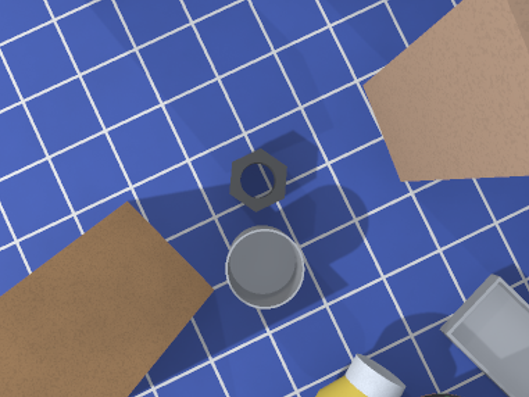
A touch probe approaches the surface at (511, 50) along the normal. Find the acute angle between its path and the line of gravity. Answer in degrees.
90
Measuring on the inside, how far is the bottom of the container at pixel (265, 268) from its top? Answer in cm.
3
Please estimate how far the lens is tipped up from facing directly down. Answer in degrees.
3
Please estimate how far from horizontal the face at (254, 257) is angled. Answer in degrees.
0
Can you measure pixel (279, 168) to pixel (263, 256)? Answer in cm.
5
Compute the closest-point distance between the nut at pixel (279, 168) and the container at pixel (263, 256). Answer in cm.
1
